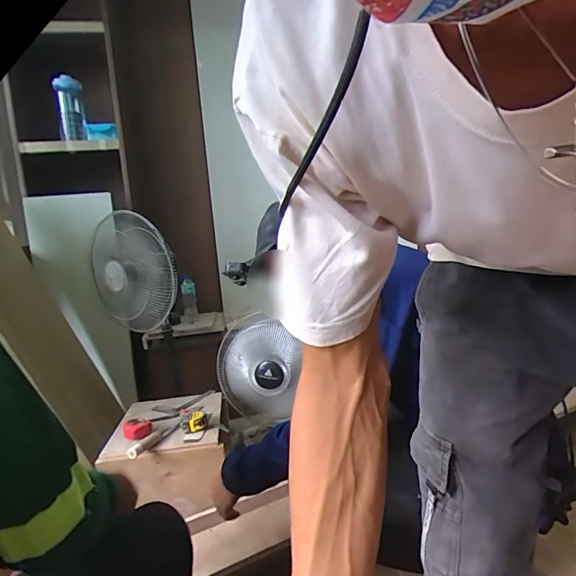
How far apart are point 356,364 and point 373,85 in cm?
20.2

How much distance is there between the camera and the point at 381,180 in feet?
0.856

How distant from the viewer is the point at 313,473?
0.315m

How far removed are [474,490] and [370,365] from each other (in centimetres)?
22.7

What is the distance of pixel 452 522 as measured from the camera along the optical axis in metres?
0.457

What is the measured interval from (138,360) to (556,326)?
1.574 meters

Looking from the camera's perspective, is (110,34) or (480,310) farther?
(110,34)

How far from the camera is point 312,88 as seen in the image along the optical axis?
0.237 meters

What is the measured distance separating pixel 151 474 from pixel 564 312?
3.218 ft

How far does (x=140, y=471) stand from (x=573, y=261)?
3.424 ft

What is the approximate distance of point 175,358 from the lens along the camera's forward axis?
1.824 m

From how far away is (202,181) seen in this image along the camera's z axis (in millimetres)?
2007

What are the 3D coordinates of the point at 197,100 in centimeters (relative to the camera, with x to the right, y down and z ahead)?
(-44.8, -92.4, 201.4)

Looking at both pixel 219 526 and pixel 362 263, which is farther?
pixel 219 526

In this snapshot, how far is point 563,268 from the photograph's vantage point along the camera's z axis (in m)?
0.287

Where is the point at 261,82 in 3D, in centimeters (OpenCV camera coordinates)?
(-1.7, -12.9, 25.7)

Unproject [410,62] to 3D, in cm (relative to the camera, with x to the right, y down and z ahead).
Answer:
(6.2, -11.5, 20.7)

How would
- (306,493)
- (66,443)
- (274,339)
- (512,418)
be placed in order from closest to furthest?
(306,493)
(512,418)
(66,443)
(274,339)

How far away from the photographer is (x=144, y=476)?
40.12 inches

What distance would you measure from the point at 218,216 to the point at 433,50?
198.2 cm

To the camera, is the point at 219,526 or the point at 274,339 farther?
the point at 274,339

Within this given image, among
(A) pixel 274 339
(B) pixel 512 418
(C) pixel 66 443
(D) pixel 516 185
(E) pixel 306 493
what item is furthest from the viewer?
(A) pixel 274 339

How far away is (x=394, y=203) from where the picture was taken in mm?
278
